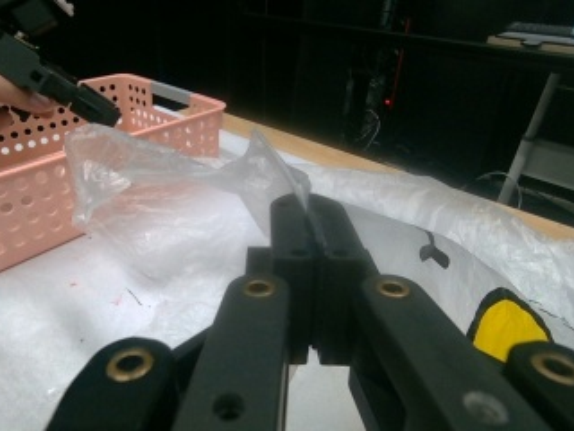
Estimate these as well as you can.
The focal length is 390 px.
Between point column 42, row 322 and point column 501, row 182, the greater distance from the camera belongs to point column 501, row 182.
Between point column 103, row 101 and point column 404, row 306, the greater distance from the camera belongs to point column 103, row 101.
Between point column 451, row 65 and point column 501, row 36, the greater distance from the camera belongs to point column 451, row 65.
